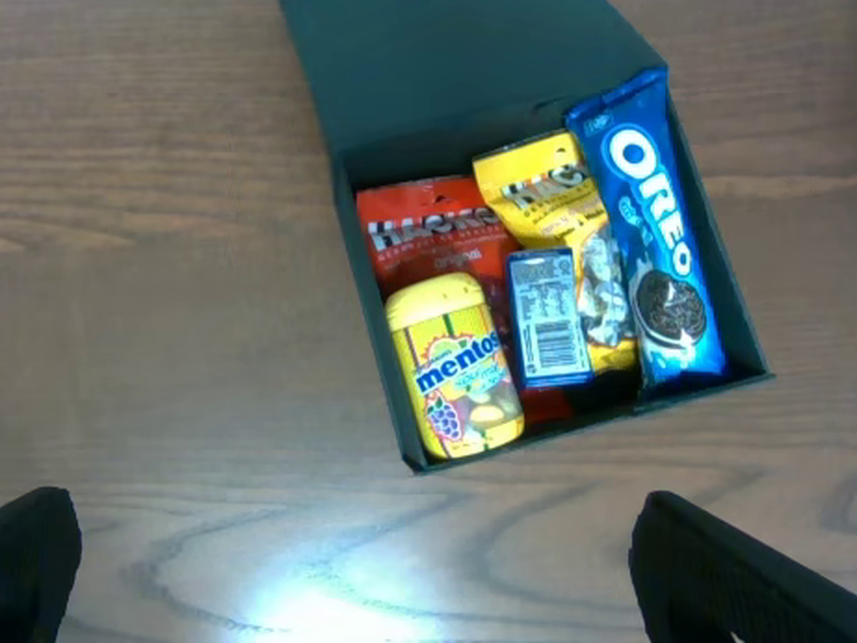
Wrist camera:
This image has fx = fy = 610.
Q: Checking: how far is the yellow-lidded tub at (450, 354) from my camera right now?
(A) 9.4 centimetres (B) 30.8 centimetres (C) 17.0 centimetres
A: B
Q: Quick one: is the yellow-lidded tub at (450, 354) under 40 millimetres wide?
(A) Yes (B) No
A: B
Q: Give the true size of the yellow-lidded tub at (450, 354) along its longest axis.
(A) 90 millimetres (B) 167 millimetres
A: A
